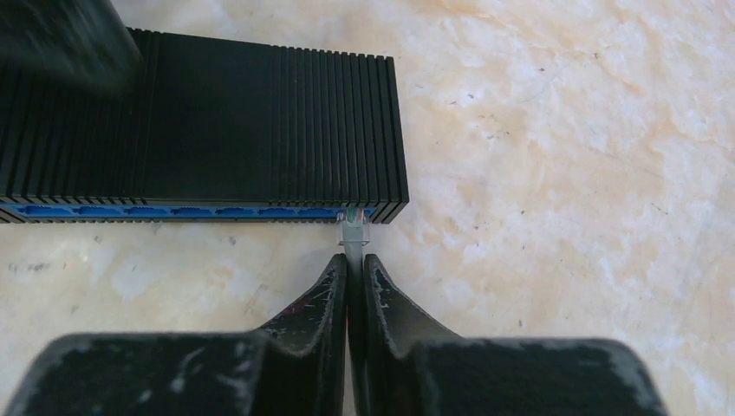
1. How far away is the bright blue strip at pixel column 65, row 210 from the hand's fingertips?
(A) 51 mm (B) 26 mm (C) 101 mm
C
